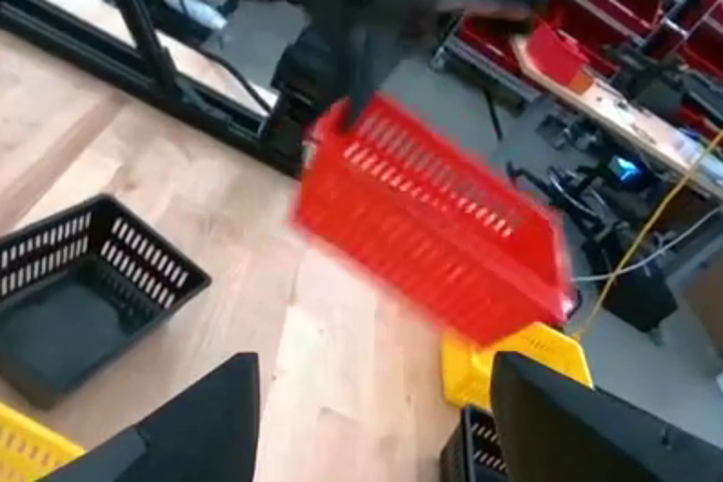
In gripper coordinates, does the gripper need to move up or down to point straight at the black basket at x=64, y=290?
Down.

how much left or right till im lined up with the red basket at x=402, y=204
Right by 26 millimeters.

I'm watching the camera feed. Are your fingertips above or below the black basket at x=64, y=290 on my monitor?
Below.

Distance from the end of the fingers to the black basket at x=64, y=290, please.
Around 385 millimeters.

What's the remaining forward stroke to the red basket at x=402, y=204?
Around 165 millimeters.

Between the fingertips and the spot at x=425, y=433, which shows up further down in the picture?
The spot at x=425, y=433.

